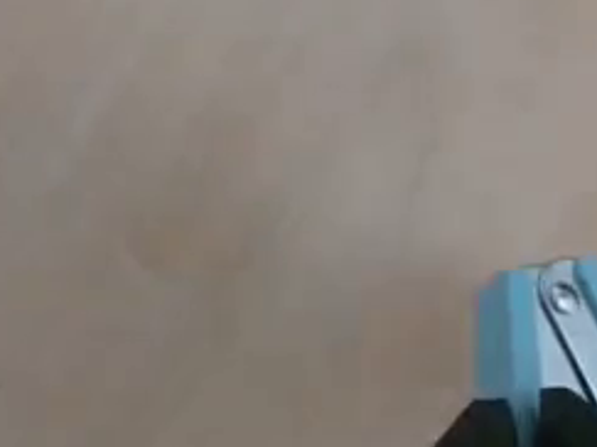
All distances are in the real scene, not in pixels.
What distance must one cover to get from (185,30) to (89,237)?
37 mm

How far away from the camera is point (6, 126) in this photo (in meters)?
0.132

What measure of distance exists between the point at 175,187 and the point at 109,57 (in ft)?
0.074

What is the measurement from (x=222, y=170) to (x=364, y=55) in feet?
0.104

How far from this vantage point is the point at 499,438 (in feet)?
0.274

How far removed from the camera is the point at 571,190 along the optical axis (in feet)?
0.481

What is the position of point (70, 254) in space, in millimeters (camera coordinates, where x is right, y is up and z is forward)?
(-35, -5, 134)

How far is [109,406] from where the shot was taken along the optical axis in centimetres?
13.4

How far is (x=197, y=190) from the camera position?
0.448 ft

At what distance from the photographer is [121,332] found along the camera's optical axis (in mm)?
134

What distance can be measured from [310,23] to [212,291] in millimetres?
48

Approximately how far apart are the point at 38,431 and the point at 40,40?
0.199 ft

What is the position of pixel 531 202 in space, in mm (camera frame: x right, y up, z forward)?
(44, 4, 145)

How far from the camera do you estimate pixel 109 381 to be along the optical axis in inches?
5.28

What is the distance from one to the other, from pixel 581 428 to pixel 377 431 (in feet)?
0.199

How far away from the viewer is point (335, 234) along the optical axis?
0.140 meters

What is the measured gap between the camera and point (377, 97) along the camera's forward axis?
0.463 feet

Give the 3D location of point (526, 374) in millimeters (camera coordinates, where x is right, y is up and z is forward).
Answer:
(33, -22, 110)
